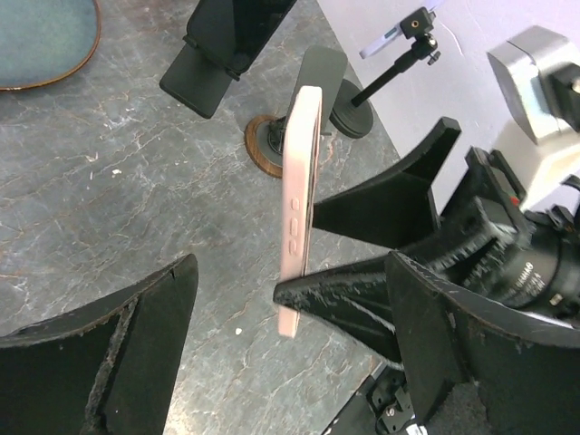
z offset the point at (140, 187) from the point at (521, 201) = 19.8 cm
the point at (528, 410) vs the point at (490, 229) closest = the point at (528, 410)
camera range to the point at (188, 61) = 43.5 cm
depth to the point at (513, 164) = 17.6 cm
depth reading for the point at (29, 209) = 29.4 cm
